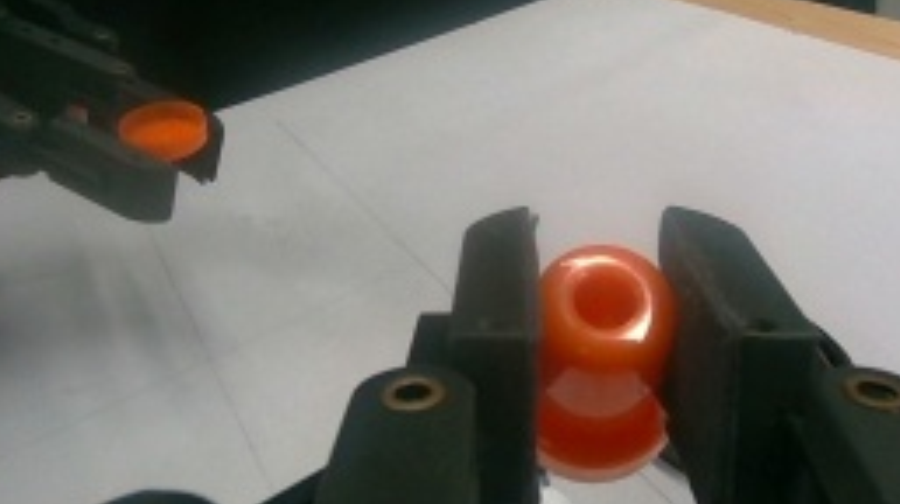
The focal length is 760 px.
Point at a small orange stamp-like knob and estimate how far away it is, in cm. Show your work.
Pixel: (607, 292)
Edges: (607, 246), (607, 477)
Span in pixels = 477 - 246 = 231 px
Real span ≈ 2.9 cm
Distance = focal length × real span / span in pixels = 760 × 2.9 / 231 = 9.5 cm
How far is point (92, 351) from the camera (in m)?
0.307
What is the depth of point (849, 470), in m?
0.062
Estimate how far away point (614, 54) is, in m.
0.487
